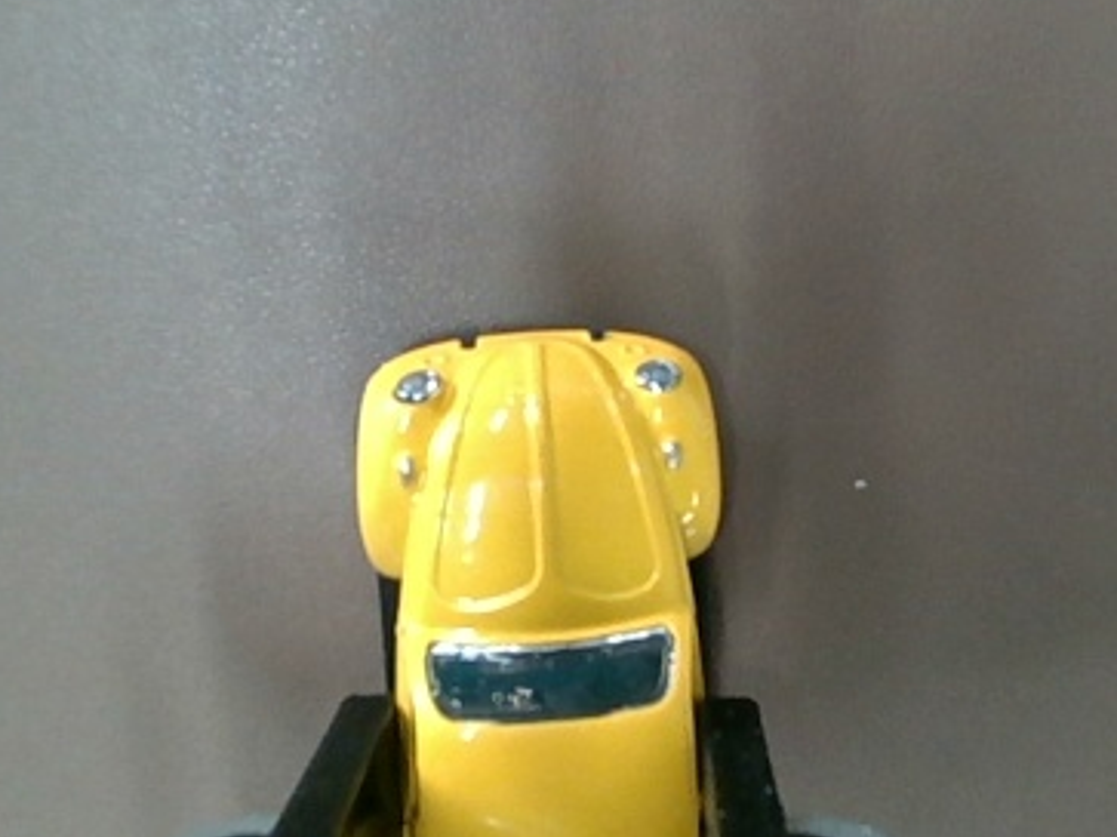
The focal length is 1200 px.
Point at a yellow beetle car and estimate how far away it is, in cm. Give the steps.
Pixel: (540, 466)
Opposite edges: (395, 683), (700, 683)
Apparent span = 700 − 395 = 305 px
Physical span ≈ 3.5 cm
Depth = focal length × physical span / apparent span = 1200 × 3.5 / 305 = 13.8 cm
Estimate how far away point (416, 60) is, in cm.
16.0
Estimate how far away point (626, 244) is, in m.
0.165
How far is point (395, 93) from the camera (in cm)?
16.0
